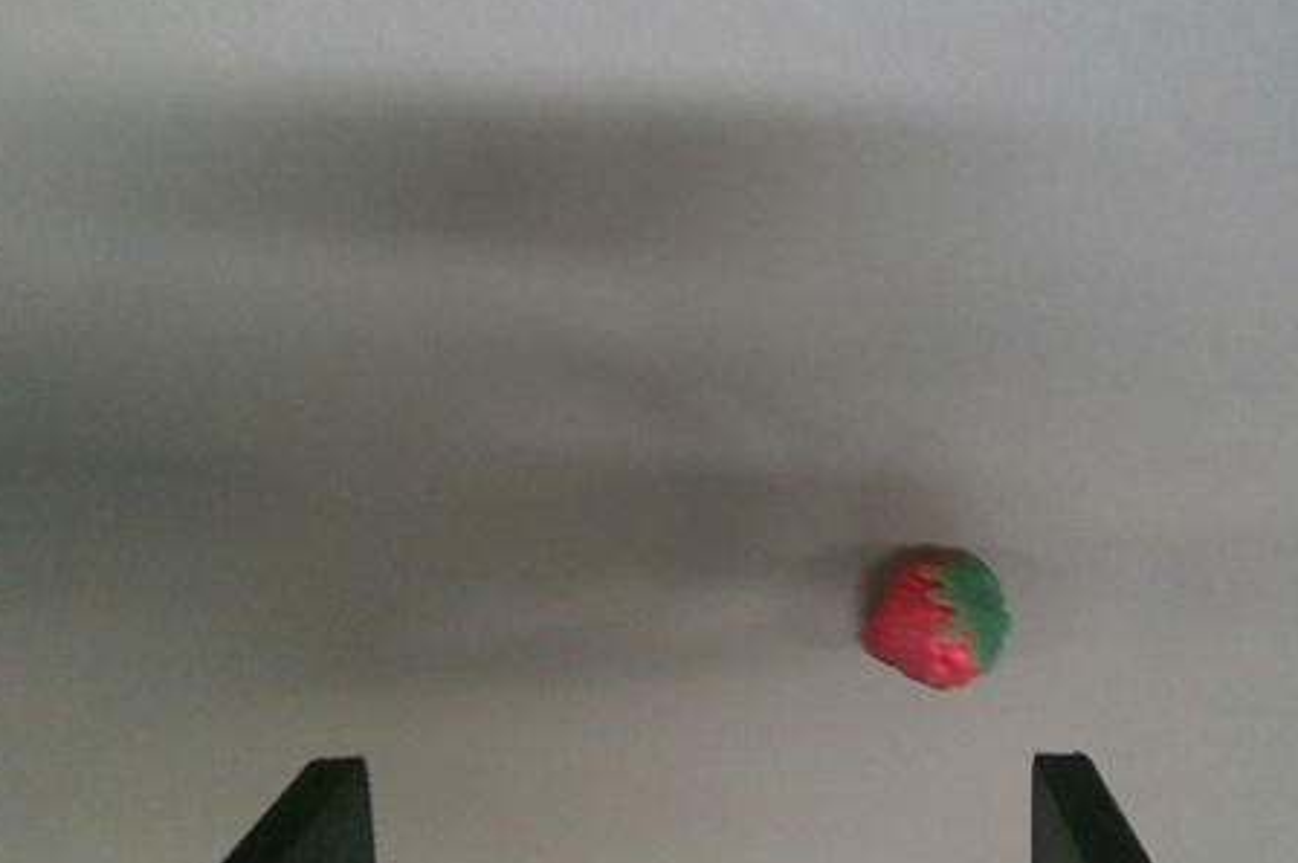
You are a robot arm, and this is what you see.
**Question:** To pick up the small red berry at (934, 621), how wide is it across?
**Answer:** I'd say 0.035 metres.

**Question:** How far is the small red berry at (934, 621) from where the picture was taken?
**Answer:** Around 0.269 metres.

